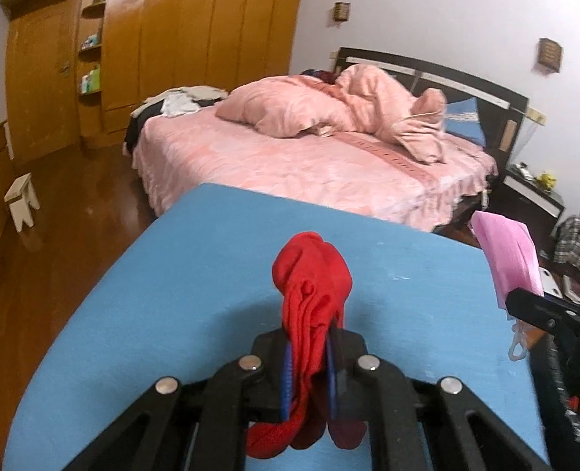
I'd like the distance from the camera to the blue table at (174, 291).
Roughly 0.9 ft from the viewpoint.
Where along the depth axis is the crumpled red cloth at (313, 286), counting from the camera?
I'd estimate 0.3 ft.
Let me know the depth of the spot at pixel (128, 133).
4.4 ft or so.
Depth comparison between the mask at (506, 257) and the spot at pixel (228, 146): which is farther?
The spot at pixel (228, 146) is the more distant one.
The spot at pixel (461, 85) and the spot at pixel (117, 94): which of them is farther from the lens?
The spot at pixel (117, 94) is further.
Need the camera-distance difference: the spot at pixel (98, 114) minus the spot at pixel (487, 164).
It's 2.3 ft deeper.
